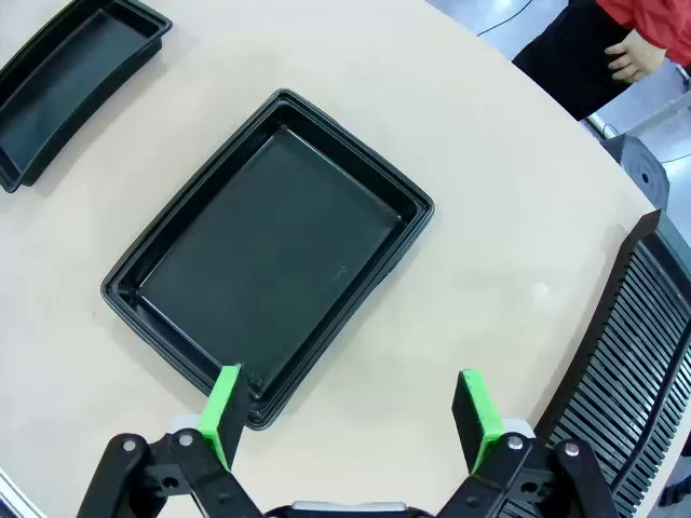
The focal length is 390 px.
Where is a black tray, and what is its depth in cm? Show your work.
Pixel: (255, 264)
Edges: (182, 188), (347, 318)
Size in pixels = sqrt((347 - 182)^2 + (318 - 188)^2) = 210 px
Real size: about 13.4 cm
Distance = focal length * real size / size in pixels = 390 * 13.4 / 210 = 24.9 cm
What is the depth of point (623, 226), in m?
0.32
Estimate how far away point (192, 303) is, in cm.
24.8
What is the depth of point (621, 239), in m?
0.32
